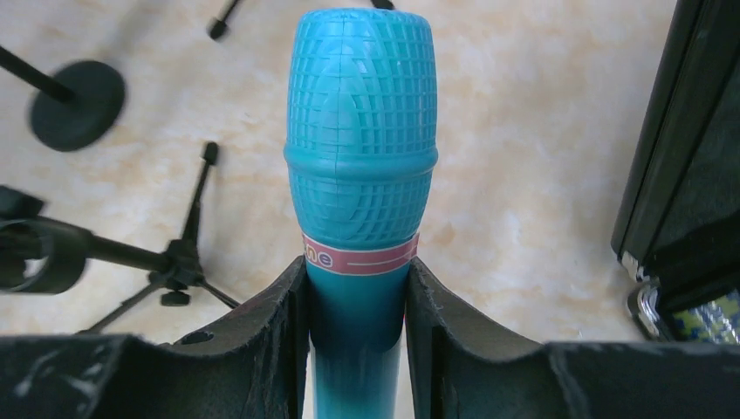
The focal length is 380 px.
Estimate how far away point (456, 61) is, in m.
0.35
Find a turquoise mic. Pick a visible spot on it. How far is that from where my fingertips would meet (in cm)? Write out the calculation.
Where the fingertips would meet: at (360, 264), depth ≈ 14.9 cm
Turquoise mic: at (360, 147), depth ≈ 9.6 cm
Forward = object depth - fingertip depth = 9.6 - 14.9 = -5.3 cm
Right of the fingertips ≈ 0.2 cm
Down from the fingertips ≈ -3.7 cm
Straight-line distance = sqrt(forward^2 + right^2 + down^2) = sqrt((-5.3)^2 + 0.2^2 + (-3.7)^2) = 6.5 cm
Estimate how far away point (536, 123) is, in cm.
32.1
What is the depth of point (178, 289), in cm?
29.7
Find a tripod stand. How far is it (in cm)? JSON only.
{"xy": [37, 237], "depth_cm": 14.6}
